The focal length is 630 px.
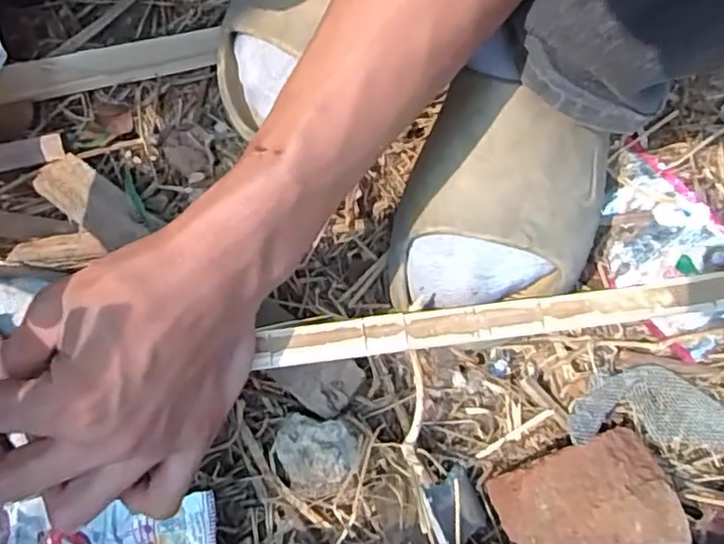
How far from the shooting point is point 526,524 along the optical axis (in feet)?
0.993

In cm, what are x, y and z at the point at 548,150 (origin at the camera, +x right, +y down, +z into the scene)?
(9.9, -6.5, 33.0)

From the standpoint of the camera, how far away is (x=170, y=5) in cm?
45.1

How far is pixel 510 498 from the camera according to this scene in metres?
0.312

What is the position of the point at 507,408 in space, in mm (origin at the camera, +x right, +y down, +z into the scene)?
(83, 77, 360)

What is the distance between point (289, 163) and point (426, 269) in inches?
4.84

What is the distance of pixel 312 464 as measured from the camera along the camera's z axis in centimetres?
32.3

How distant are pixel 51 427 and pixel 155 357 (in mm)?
43

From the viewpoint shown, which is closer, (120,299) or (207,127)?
(120,299)

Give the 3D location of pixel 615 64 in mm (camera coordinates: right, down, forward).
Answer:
(102, -84, 250)

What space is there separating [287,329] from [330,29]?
0.141 meters

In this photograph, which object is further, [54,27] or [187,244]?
[54,27]

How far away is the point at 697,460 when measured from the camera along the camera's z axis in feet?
1.129

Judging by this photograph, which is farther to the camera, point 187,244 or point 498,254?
point 498,254

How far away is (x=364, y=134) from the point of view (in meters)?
0.260

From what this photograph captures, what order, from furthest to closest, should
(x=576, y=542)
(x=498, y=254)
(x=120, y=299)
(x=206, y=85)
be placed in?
(x=206, y=85)
(x=498, y=254)
(x=576, y=542)
(x=120, y=299)

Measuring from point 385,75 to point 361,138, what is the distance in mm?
27

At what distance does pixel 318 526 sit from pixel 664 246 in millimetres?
254

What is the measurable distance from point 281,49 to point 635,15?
21.8 cm

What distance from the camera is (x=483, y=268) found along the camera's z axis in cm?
33.8

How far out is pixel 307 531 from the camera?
33.4 centimetres

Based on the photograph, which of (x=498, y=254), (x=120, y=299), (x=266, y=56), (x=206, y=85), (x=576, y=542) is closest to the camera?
(x=120, y=299)

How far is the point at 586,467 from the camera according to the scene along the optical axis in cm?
31.7
